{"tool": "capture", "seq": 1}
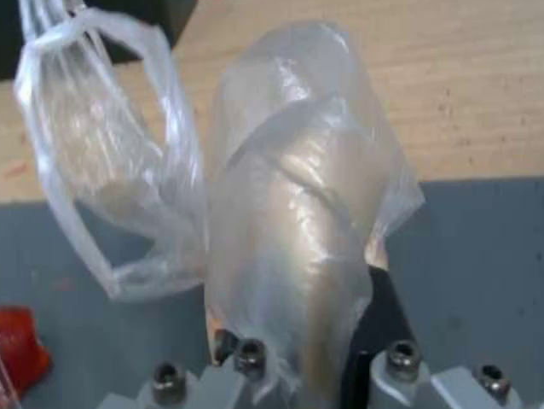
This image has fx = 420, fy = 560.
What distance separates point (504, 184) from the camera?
Seen from the camera, point (504, 184) lies at a depth of 6.6in.
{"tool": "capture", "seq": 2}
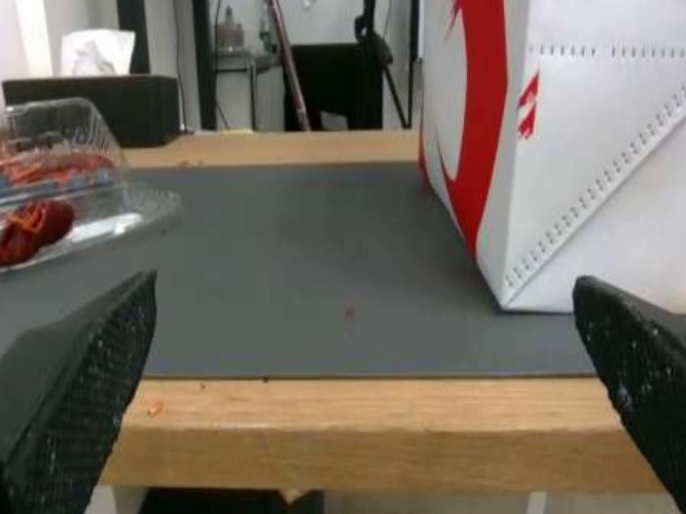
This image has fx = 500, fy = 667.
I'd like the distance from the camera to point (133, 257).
In camera coordinates, point (133, 257) has a depth of 13.1in.
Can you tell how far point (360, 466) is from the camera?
In camera coordinates, point (360, 466) has a depth of 7.6in.
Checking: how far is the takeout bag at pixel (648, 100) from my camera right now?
The takeout bag at pixel (648, 100) appears at a camera distance of 9.2in.
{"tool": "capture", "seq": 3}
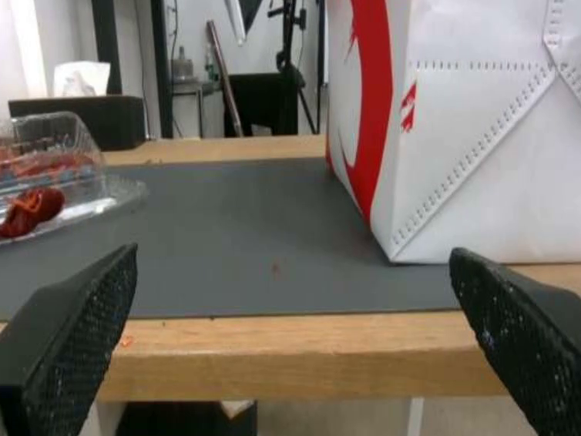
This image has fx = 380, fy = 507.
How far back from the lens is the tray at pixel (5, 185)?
The tray at pixel (5, 185) appears at a camera distance of 14.6in.
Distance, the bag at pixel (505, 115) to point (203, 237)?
The actual distance between the bag at pixel (505, 115) and point (203, 237) is close to 8.7in.
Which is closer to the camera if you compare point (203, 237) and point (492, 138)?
Between point (203, 237) and point (492, 138), the lens is nearest to point (492, 138).
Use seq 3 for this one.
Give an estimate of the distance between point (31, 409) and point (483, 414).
A string stretched from point (31, 409) to point (483, 414) would measure 57.4in.
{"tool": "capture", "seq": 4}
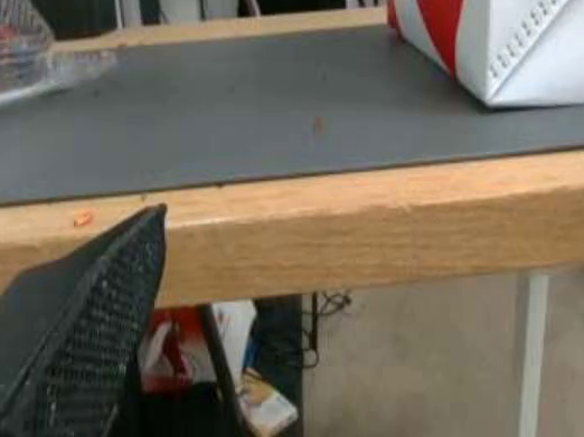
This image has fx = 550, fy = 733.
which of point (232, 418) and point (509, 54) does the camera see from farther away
Between point (509, 54) and point (232, 418), the one that lies farther from the camera is point (232, 418).
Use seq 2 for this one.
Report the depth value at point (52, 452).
The camera sees point (52, 452) at a depth of 3.0in.
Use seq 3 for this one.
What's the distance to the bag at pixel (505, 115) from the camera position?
In camera coordinates, the bag at pixel (505, 115) has a depth of 9.5in.
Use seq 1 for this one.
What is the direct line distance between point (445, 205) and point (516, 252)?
Measured in 3D, the distance from point (445, 205) to point (516, 252) is 1.2in.
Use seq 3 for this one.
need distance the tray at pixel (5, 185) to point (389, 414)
The vector from the tray at pixel (5, 185) to point (389, 414) has a length of 49.2in.
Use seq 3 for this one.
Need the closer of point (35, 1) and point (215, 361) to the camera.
Weighing point (35, 1) against point (215, 361) for camera distance, the nearer is point (215, 361).
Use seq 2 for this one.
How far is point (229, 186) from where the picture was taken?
As far as I can tell, point (229, 186) is 19.9in from the camera.
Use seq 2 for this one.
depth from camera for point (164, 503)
The camera is separated from point (164, 503) by 47.4in.
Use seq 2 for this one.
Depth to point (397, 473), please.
Seen from the camera, point (397, 473) lies at a depth of 7.6in.
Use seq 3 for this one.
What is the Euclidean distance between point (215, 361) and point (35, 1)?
The straight-line distance between point (215, 361) and point (35, 1) is 33.2in.
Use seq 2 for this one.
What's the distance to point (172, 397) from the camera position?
Relative to the camera, point (172, 397) sits at a depth of 8.1in.
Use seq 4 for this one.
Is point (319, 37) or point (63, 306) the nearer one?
Out of point (319, 37) and point (63, 306), closest to the camera is point (63, 306).
